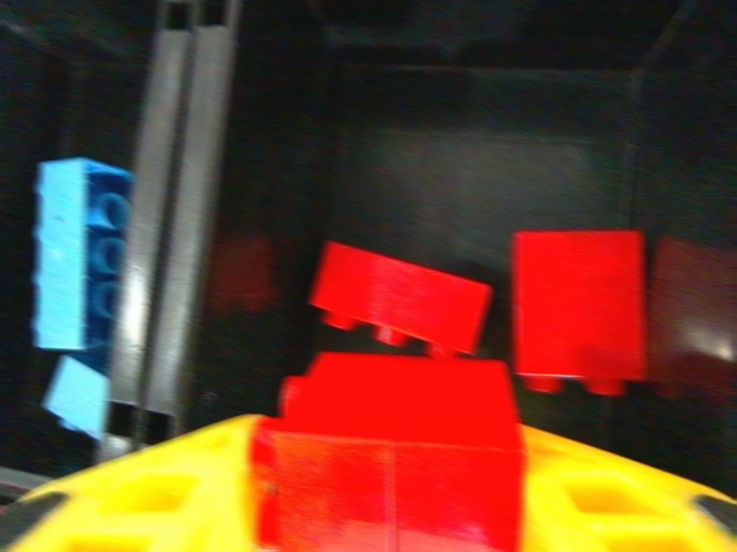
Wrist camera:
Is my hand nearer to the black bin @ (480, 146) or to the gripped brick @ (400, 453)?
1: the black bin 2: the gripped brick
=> 2: the gripped brick
